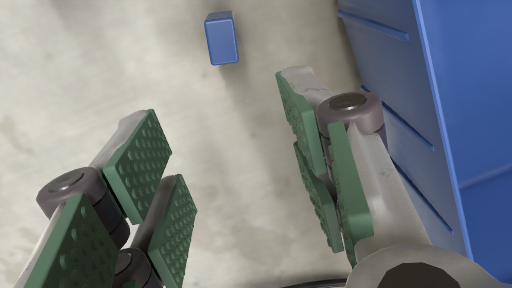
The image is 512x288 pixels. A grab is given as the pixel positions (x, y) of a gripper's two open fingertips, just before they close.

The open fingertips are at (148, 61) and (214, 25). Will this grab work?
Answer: No

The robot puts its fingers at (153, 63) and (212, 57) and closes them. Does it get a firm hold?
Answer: No

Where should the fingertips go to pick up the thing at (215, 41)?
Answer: [[192, 37], [253, 31]]

